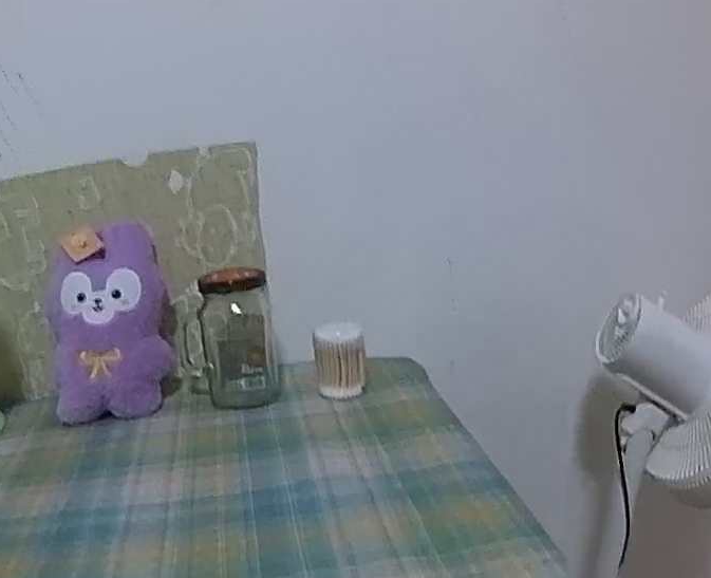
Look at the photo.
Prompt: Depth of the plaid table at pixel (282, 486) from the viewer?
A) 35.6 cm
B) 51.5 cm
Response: B)

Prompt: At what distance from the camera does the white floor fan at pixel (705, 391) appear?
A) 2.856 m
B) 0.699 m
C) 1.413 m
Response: B)

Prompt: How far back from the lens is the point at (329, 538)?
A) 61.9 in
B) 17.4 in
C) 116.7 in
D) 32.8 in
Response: B)

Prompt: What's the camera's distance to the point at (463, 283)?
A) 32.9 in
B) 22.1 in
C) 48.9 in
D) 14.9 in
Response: A)

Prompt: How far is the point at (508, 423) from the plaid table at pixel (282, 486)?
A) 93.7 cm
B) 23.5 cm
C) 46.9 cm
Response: C)

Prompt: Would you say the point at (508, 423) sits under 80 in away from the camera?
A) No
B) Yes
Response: B)

